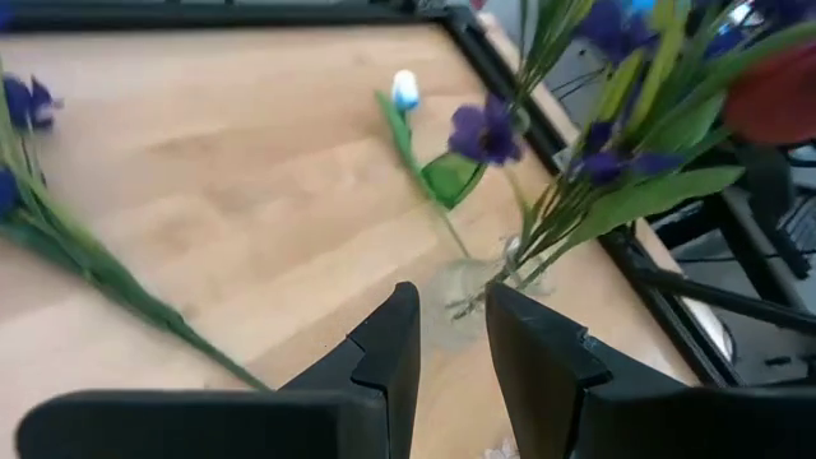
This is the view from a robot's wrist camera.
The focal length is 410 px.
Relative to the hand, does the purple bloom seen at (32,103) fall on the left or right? left
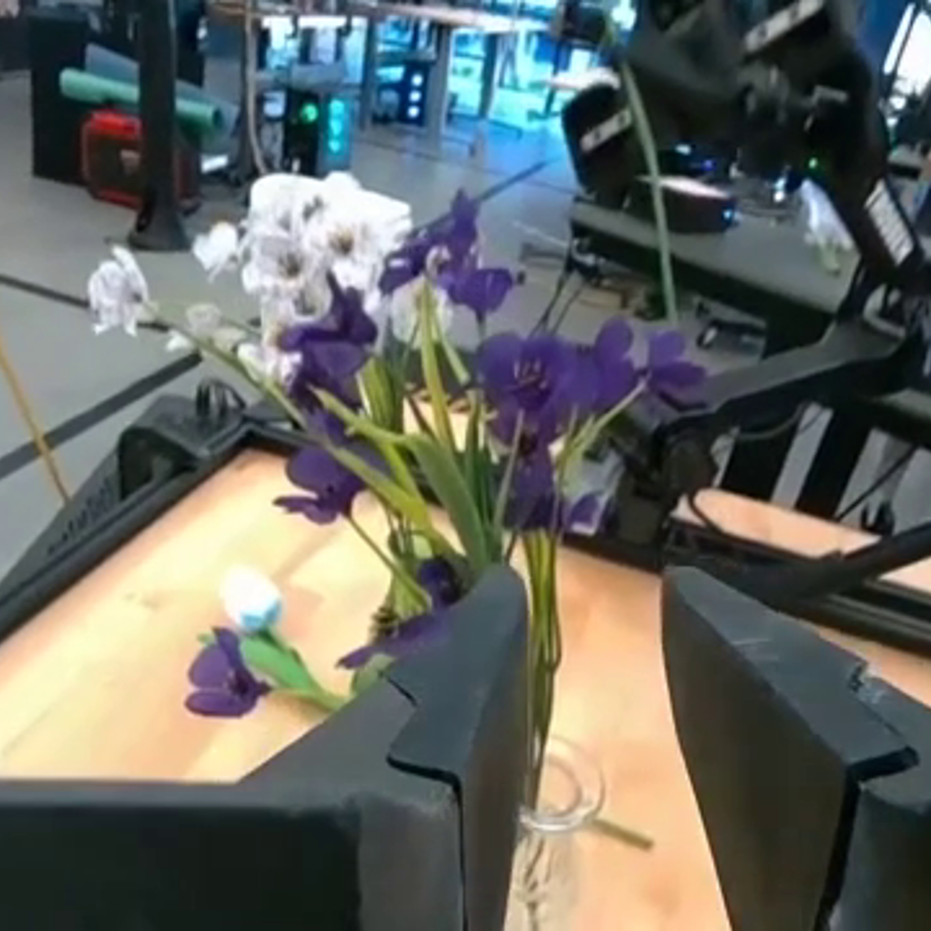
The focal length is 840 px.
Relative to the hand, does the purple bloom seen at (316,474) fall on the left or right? left
